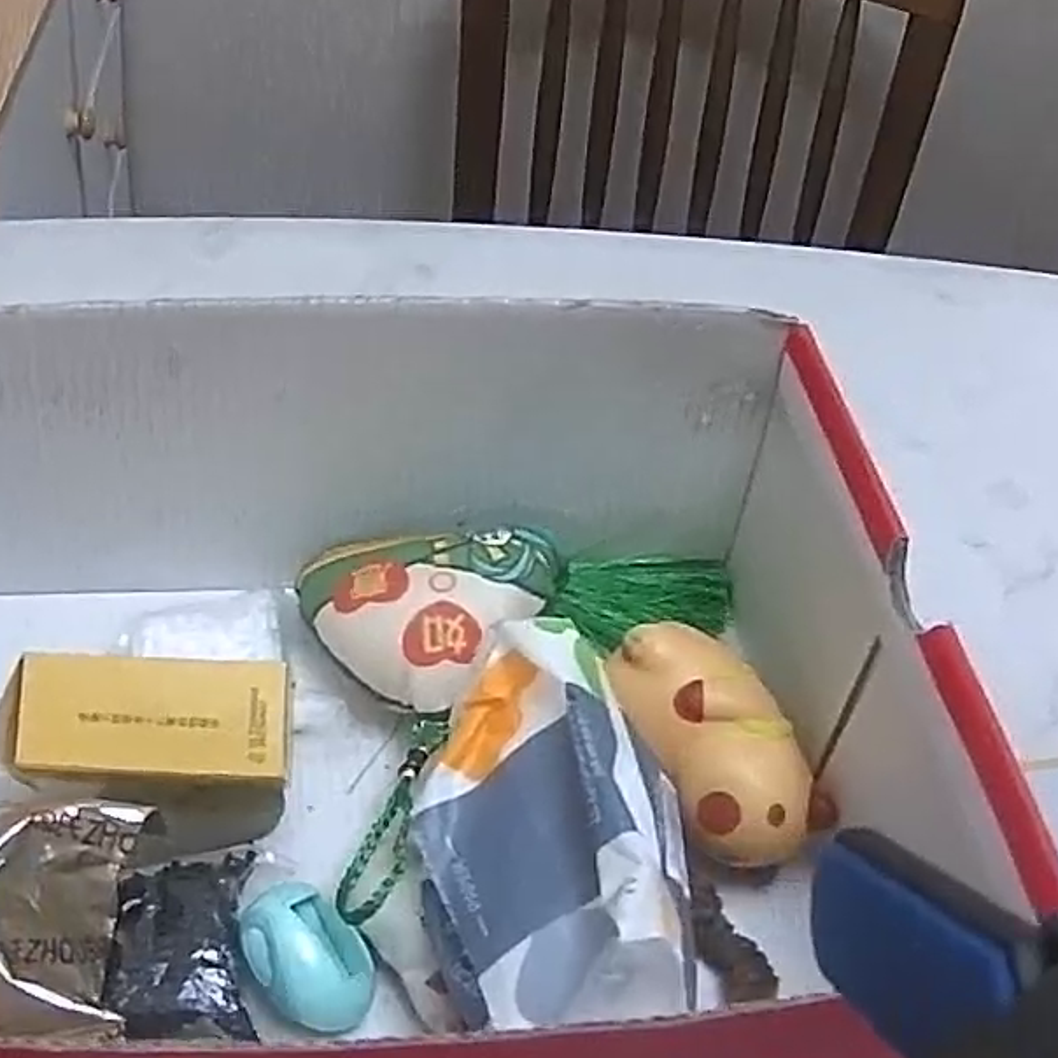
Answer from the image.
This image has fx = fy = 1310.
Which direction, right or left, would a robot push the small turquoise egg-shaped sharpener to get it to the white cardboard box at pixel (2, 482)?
left
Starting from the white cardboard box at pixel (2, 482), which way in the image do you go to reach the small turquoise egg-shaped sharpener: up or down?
down
